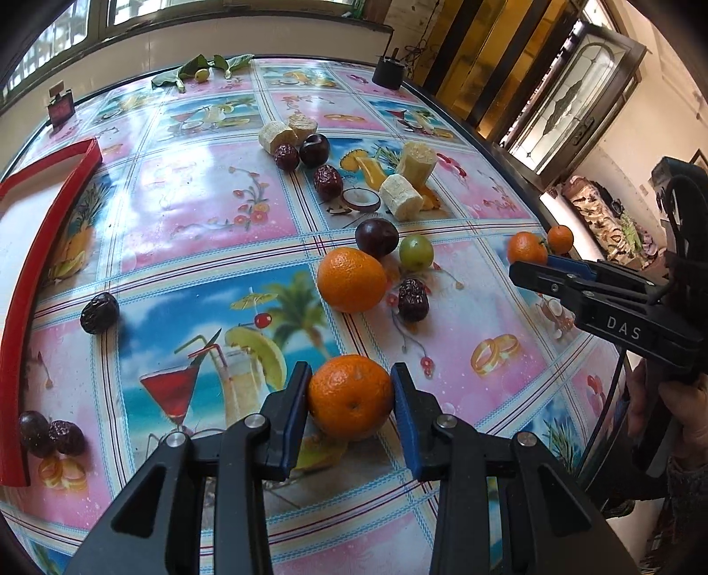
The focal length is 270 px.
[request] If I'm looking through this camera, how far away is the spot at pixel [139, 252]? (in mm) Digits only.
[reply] 129
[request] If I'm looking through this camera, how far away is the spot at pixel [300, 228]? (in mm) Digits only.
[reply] 168
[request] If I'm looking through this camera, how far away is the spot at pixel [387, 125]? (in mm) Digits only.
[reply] 281
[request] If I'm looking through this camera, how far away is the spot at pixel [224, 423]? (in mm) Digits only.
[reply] 104
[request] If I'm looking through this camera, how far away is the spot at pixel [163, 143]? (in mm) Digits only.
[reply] 180
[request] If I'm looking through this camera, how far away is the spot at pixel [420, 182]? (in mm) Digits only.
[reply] 217
